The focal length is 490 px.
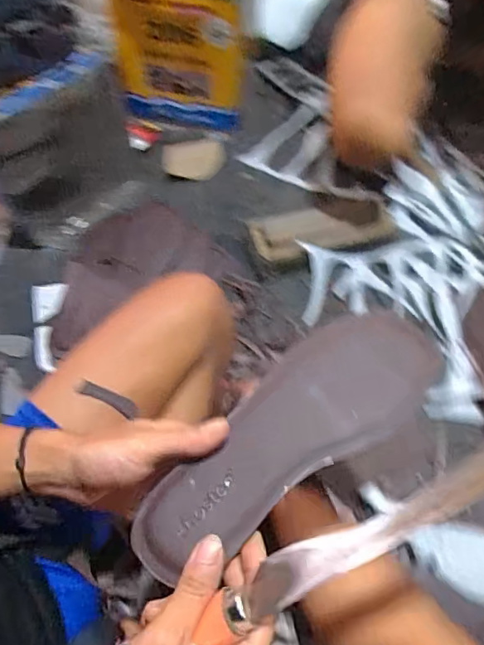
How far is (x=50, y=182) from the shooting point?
866 mm

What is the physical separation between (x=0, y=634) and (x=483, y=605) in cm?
49.5

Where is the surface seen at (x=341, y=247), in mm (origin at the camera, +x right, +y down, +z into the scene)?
(164, -123, 800)

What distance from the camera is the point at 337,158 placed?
927 millimetres

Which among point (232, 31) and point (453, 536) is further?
point (232, 31)

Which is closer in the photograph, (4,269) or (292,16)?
(4,269)

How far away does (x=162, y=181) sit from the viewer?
913 millimetres

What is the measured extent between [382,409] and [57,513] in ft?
1.014

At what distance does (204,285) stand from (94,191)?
46.9cm

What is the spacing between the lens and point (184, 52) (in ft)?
2.940

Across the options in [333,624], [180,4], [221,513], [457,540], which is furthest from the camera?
[180,4]

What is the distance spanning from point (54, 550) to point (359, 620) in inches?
10.56

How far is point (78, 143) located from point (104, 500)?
0.645 m

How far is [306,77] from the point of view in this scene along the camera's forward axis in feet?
3.541

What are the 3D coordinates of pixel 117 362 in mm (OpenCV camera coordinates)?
(-127, 41, 498)

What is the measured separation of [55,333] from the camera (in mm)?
763

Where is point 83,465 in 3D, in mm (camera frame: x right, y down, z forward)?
(-108, 97, 332)

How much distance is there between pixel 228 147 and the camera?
3.178 ft

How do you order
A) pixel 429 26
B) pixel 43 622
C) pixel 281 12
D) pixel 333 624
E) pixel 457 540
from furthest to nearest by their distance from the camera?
pixel 281 12, pixel 429 26, pixel 457 540, pixel 333 624, pixel 43 622

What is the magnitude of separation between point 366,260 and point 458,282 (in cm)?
15.4

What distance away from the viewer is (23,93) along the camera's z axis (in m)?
0.713

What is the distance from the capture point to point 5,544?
39.6 cm

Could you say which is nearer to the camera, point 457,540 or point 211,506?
point 211,506
